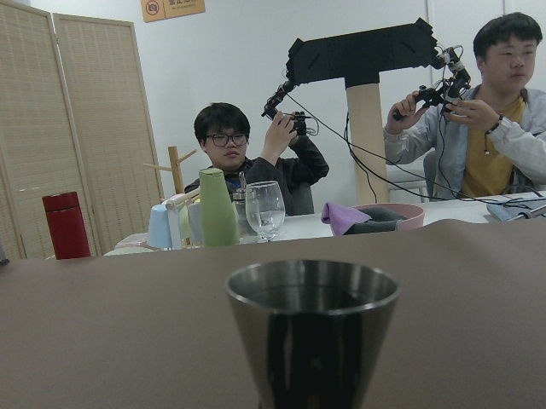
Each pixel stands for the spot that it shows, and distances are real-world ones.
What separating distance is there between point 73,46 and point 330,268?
78.61 inches

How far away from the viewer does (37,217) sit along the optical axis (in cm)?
161.7

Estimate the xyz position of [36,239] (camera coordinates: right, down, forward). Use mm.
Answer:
(-965, 135, 1611)

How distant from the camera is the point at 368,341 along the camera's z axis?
189 millimetres

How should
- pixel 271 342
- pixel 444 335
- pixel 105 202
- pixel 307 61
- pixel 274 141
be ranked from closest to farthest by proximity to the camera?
pixel 271 342
pixel 444 335
pixel 307 61
pixel 274 141
pixel 105 202

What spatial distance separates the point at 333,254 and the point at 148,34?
2398 mm

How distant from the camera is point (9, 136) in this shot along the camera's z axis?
1.53 m

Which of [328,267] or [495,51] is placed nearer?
[328,267]

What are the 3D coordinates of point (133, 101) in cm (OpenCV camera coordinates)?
(-72.1, -54.2, 204.5)

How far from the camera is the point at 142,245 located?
0.95 metres

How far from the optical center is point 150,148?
213.3cm

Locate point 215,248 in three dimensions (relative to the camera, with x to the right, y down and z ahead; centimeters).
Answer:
(-10.1, 7.3, 69.3)

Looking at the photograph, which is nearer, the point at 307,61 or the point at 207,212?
the point at 207,212

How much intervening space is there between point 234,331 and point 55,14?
1934mm

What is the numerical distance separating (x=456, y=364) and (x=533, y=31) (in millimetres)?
1407

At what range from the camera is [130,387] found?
31.5 cm

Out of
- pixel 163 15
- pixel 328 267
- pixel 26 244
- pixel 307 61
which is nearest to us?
pixel 328 267

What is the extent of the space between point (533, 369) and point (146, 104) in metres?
2.13

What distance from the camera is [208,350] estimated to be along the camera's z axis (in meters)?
0.36

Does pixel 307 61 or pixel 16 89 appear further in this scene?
pixel 16 89

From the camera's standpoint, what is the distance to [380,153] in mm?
1196

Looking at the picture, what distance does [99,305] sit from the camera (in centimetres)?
49.6

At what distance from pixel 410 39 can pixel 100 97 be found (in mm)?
1459
